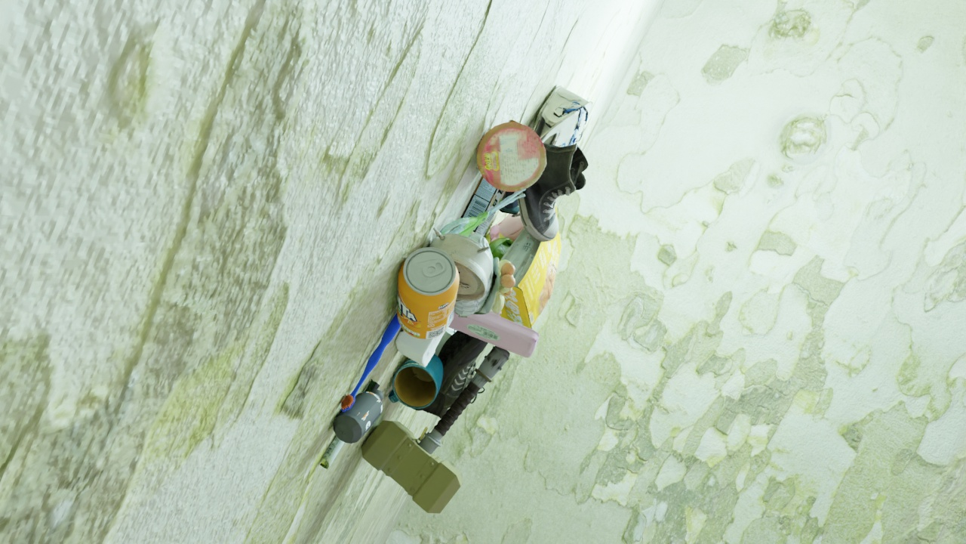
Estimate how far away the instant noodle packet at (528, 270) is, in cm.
142.1
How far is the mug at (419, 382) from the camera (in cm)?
128.2
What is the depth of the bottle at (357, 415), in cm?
100.4
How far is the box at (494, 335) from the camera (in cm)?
134.6
